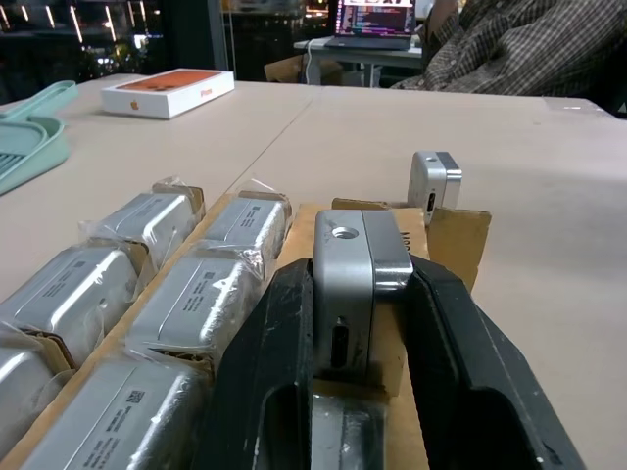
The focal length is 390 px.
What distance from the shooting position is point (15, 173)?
0.958 feet

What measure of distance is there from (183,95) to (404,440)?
477 millimetres

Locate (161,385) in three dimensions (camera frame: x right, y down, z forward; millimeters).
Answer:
(-36, 35, 90)

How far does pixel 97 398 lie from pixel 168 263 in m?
0.066

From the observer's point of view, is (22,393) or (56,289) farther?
(56,289)

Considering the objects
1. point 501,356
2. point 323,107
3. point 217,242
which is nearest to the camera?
point 501,356

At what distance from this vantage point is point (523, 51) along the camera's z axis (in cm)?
68.8

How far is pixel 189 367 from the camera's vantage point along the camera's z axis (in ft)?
0.316

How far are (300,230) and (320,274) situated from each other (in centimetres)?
8.9

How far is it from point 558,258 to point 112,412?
0.227 metres

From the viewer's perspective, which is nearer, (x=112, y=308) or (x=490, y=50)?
(x=112, y=308)

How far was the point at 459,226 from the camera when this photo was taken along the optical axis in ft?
0.535

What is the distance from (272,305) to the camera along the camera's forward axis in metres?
0.074

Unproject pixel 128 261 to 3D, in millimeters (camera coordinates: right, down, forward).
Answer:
(-67, 9, 140)

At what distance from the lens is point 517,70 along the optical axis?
0.690 meters

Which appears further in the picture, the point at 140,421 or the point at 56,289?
the point at 56,289

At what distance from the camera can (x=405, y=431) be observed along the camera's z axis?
0.087m

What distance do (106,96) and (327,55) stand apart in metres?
1.027

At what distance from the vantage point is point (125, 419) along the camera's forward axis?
8.2 centimetres

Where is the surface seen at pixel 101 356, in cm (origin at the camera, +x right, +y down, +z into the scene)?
(-5.6, 3.2, 10.1)

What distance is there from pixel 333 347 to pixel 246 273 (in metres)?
0.051

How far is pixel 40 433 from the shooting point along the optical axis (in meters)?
0.086

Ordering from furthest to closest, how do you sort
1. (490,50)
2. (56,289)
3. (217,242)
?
(490,50), (217,242), (56,289)
